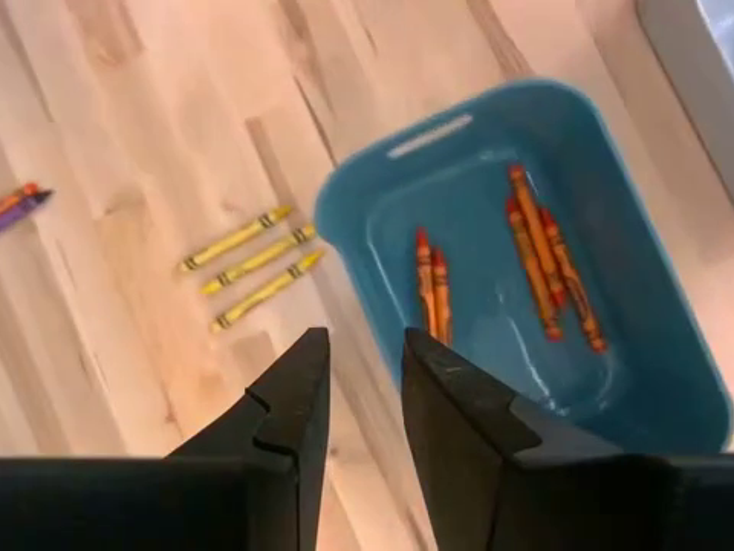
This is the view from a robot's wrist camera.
Distance of point (549, 103) relative to point (500, 340) (cm)? approximately 14.3 centimetres
Distance of point (291, 251) relative to point (456, 447) (cm)? approximately 26.9 centimetres
Distance of point (540, 268) relative to point (204, 163) (cm)? approximately 23.2 centimetres
Is point (549, 103) more distant from the camera than 30 centimetres? no
What's the distance to point (421, 205) from the camera position (cm)? approximately 32.0 centimetres
What distance is point (500, 340) from the camera at (cm)? approximately 31.9 centimetres
Depth difference? point (540, 268) vs. point (456, 447). (Unit: cm) approximately 23.4 centimetres
How far is point (291, 251) from me, looking through this camera (cm)? approximately 33.4 centimetres
